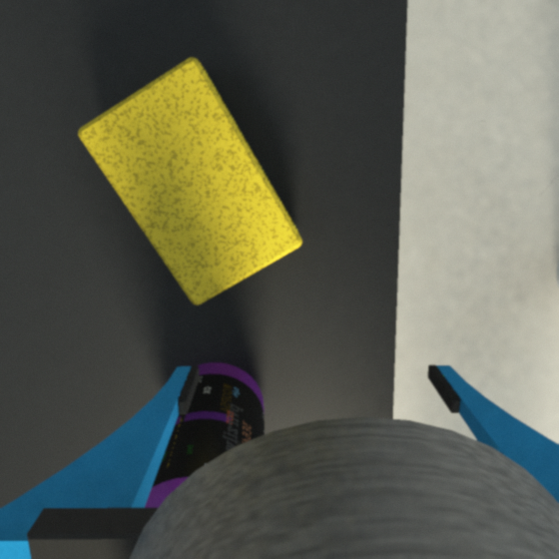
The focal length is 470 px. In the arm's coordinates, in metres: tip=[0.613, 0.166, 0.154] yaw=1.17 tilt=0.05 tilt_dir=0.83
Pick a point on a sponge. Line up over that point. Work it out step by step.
Sponge: pixel (192, 182)
Spot straight below the gripper: (285, 255)
Offset right in the image ≈ -0.048 m
Offset up in the image ≈ 0.046 m
Image right, in the arm's axes = (cos(yaw), sin(yaw)) = (cos(1.17), sin(1.17)) = (0.390, 0.921)
Image up, in the arm's axes = (-sin(yaw), cos(yaw)) = (-0.921, 0.390)
Move = offset right × image right + offset up × image up = -0.048 × (0.390, 0.921) + 0.046 × (-0.921, 0.390) = (-0.061, -0.026) m
Goal = tip + move = (0.613, 0.166) + (-0.061, -0.026) = (0.552, 0.140) m
Distance to move = √((-0.061)² + (-0.026)²) = 0.066 m
Lined up to begin with (within 0.02 m)? 0.066 ≥ 0.02, so no
